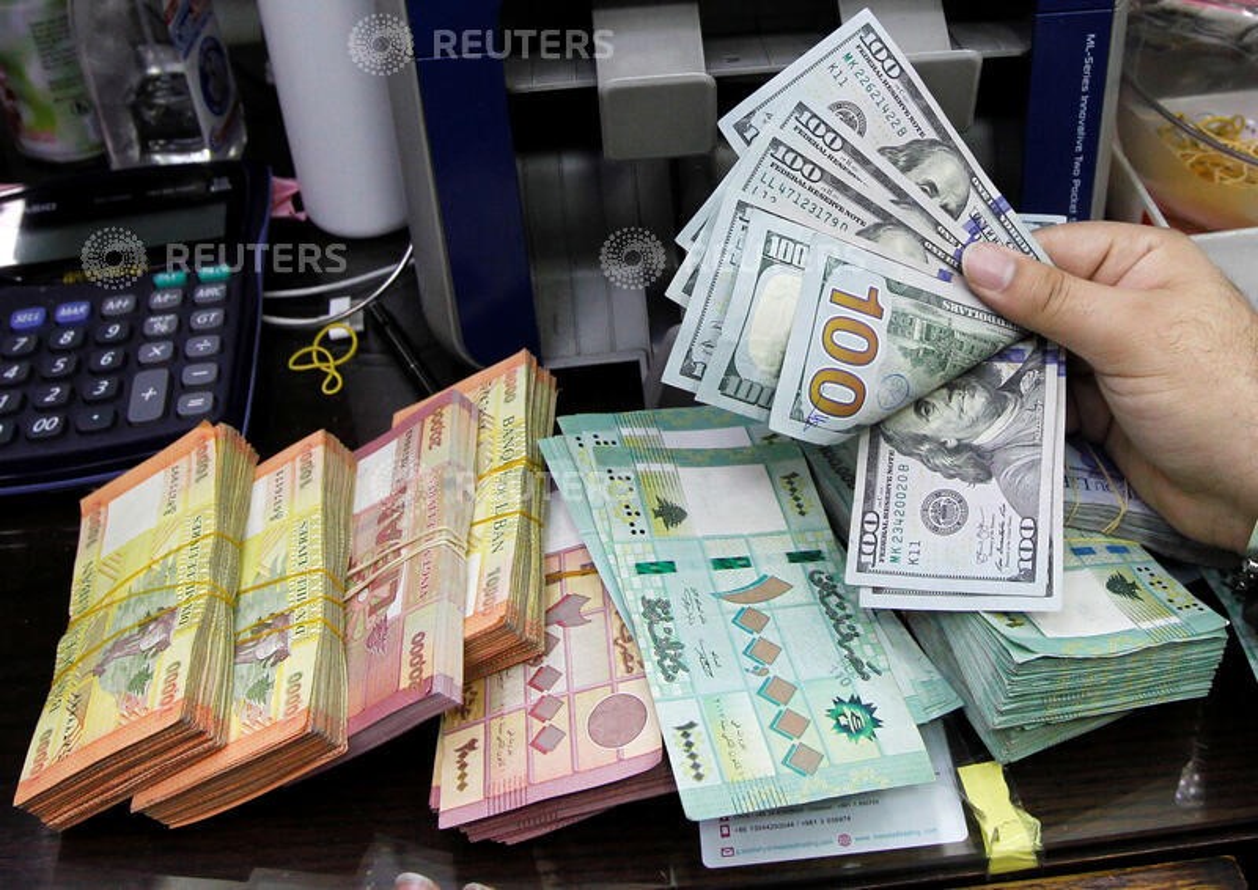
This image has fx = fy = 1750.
Tell me how long the lebanese pound banknote at (143,629) is, end to end. A rough figure will do. -> 14 cm.
Which is closer to the camera if you compare the black pen and the lebanese pound banknote at (143,629)? -> The lebanese pound banknote.
